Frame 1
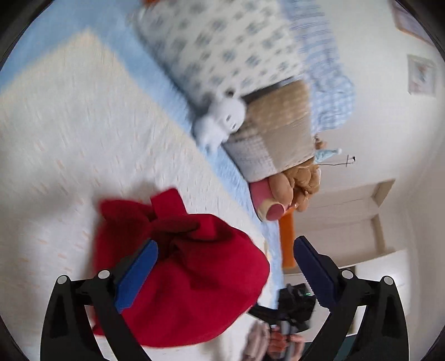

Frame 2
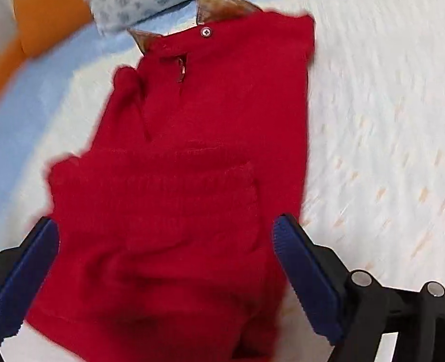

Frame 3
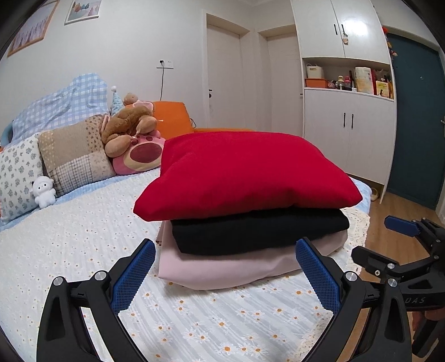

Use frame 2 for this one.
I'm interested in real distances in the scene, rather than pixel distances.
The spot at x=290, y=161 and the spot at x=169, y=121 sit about 17.1 cm from each other.
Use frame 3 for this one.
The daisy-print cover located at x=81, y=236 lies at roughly 30.4 cm from the camera.
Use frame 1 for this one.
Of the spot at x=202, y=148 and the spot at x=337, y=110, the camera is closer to the spot at x=202, y=148.
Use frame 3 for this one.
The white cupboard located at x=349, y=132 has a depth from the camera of 126.8 cm.
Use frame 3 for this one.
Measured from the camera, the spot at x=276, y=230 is 19.8 cm away.
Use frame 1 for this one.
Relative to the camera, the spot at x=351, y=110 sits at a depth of 73.8 cm.
